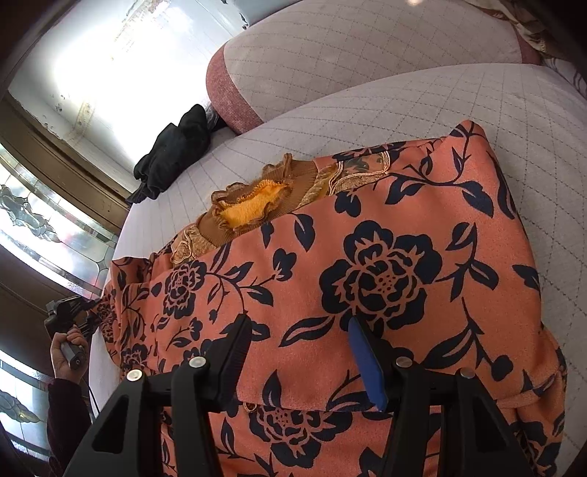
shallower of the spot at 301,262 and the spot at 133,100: The spot at 301,262.
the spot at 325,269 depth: 0.15 m.
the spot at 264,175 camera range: 0.25 m.
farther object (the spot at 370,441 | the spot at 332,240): The spot at 332,240.
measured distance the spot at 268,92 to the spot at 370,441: 0.52 m.
